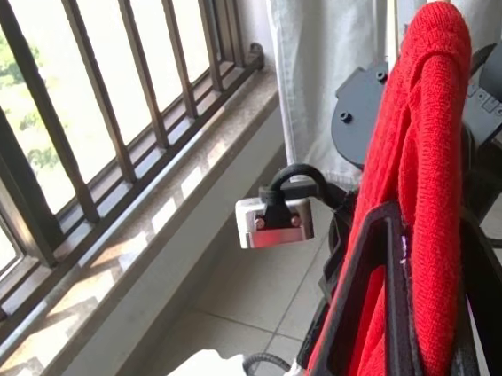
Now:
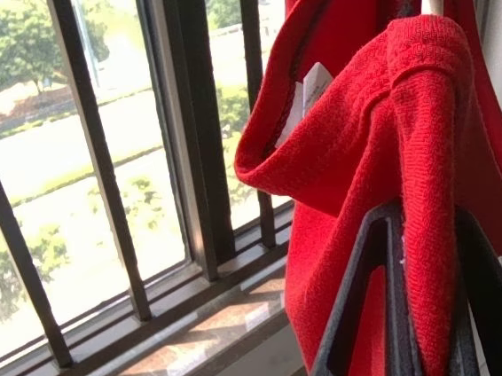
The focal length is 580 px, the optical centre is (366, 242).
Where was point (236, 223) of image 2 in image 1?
[55, 208]
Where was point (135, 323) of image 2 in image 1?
out of view
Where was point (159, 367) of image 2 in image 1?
[30, 355]
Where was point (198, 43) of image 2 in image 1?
out of view
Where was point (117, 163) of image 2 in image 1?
out of view
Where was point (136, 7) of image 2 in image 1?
out of view
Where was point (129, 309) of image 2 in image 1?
out of view
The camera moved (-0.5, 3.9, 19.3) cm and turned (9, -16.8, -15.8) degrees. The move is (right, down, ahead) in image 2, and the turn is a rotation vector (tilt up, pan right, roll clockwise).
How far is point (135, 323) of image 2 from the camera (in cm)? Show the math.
Same point in image 1: out of view, so can't triangulate
Estimated depth ≈ 89.5 cm
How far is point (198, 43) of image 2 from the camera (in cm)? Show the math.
Same point in image 1: out of view, so can't triangulate
Estimated depth ≈ 78.3 cm
